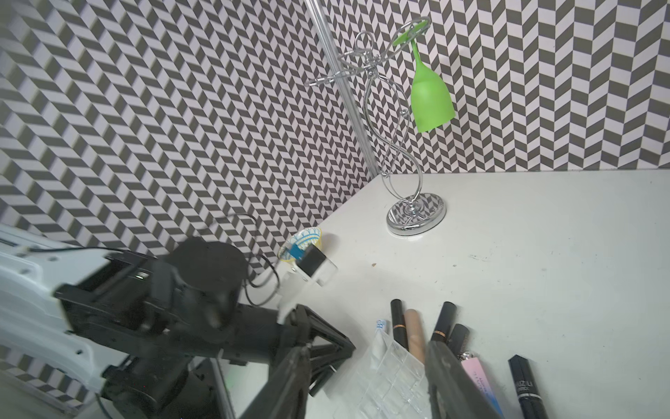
the depth at the surface at (563, 31)? 395 mm.
Find the depth of the surface at (533, 31). 419 mm.
From the camera's point of view, is the surface at (588, 148) more than 240 mm away? Reply YES or NO. YES.
how far away is the surface at (538, 196) from the surface at (464, 102) 259 mm.
Find the real distance, not the image one, between the surface at (588, 148) and the surface at (376, 350). 532 mm.
which one closer to camera, the surface at (538, 196) or the surface at (464, 102)? The surface at (538, 196).
Depth of the surface at (376, 350) from the viewer? 338 mm.
